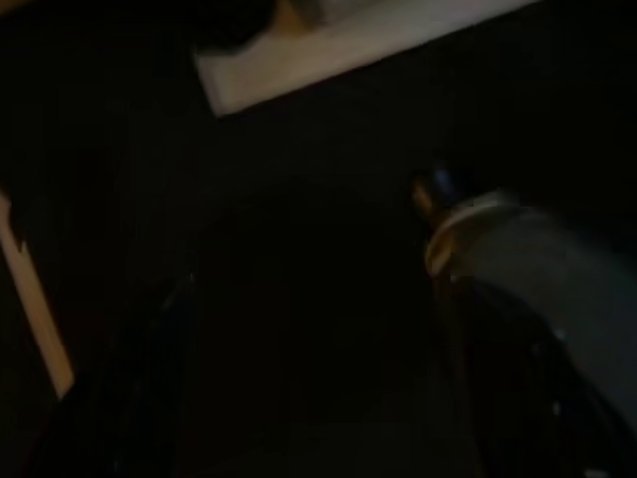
In this image, the depth of the spot at pixel (x=226, y=101) is roughly 64.0 centimeters.
The spot at pixel (x=415, y=78) has a depth from the camera of 61.6 centimeters.
Along the camera's viewing axis, the spot at pixel (x=315, y=113) is 63.2 centimeters out.
The actual distance between the spot at pixel (x=392, y=204) and the spot at pixel (x=195, y=117) is close to 23.6 centimeters.
The camera's distance to the spot at pixel (x=146, y=64) comes out to 64.4 centimeters.
The distance from the camera to the spot at pixel (x=195, y=117) is 64.6 centimeters.
Looking through the camera, the spot at pixel (x=3, y=256) is about 70.1 centimeters away.
